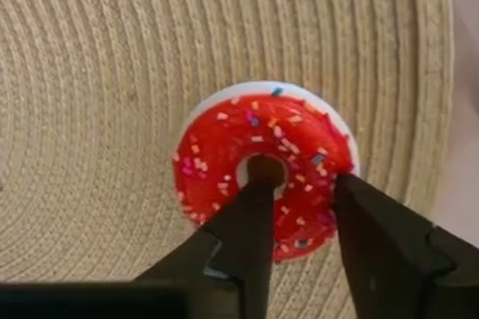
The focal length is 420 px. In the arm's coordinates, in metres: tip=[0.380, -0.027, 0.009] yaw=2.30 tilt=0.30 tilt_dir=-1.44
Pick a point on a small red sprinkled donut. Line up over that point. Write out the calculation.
Small red sprinkled donut: pixel (262, 118)
Spot straight below the gripper: (313, 196)
Gap right in the picture: about -0.011 m
Gap up in the picture: about 0.022 m
Picture right, in the arm's axes = (cos(yaw), sin(yaw)) = (cos(2.30), sin(2.30)) = (-0.666, 0.746)
Picture up, in the arm's axes = (-sin(yaw), cos(yaw)) = (-0.746, -0.666)
Move = gap right * picture right + gap up * picture up = -0.011 * (-0.666, 0.746) + 0.022 * (-0.746, -0.666) = (-0.009, -0.023) m
New position = tip + move = (0.380, -0.027) + (-0.009, -0.023) = (0.371, -0.050) m
Length of the move = sqrt((-0.009)^2 + (-0.023)^2) = 0.025 m
Lined up before moving (within 0.02 m)? 0.025 >= 0.02, so no
